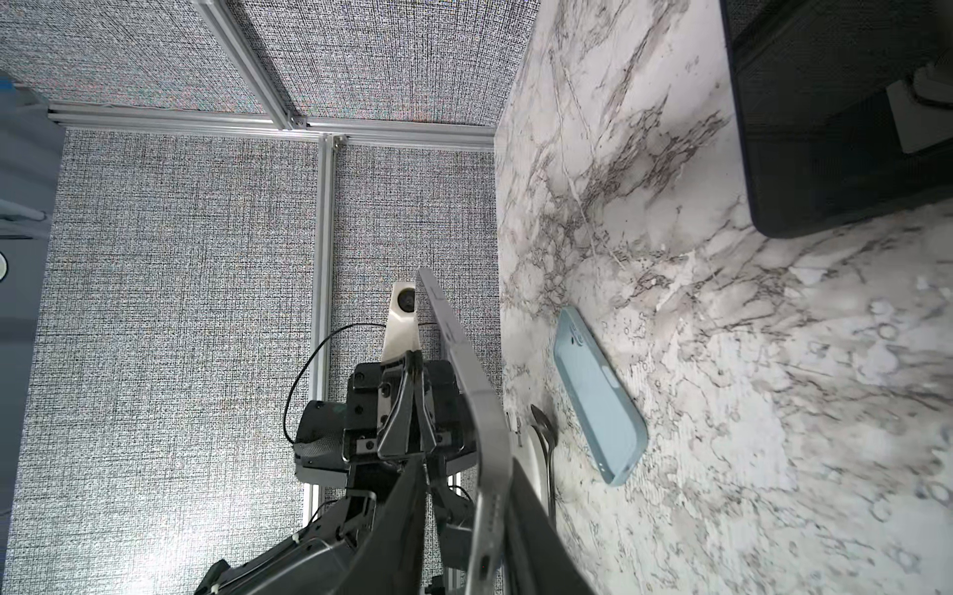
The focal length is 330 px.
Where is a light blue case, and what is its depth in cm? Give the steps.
Position in the image: (601, 402)
Opposite edges: (564, 306), (630, 471)
Size in the image = √((630 − 564)² + (471 − 306)²) = 178 px
Actual size ≈ 16.1 cm
Distance = focal length × actual size ÷ size in the image = 330 × 16.1 ÷ 178 = 29.8 cm
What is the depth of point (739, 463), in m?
0.170
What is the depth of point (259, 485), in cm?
67.2
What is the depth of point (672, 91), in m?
0.216
